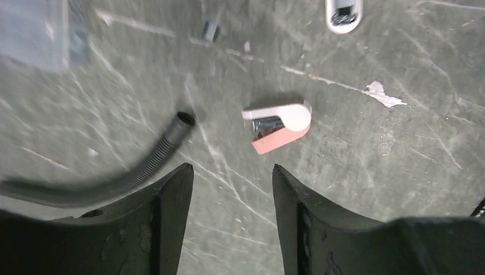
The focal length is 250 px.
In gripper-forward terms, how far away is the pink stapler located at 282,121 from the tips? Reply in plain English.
The remaining forward travel before the fingers are even with the pink stapler located at 282,121 is 8.0 cm.
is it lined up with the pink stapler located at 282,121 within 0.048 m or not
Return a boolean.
False
